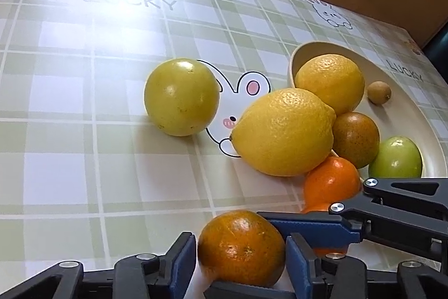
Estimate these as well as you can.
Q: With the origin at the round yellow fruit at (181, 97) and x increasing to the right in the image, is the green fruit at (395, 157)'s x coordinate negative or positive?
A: Positive
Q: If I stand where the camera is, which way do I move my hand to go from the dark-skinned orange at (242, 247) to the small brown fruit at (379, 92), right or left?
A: Right
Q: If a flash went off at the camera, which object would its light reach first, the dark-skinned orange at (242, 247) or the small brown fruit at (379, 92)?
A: The dark-skinned orange
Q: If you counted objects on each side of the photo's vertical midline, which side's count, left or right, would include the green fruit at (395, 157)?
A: Right
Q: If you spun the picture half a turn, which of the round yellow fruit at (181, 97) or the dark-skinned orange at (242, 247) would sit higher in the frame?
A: The dark-skinned orange
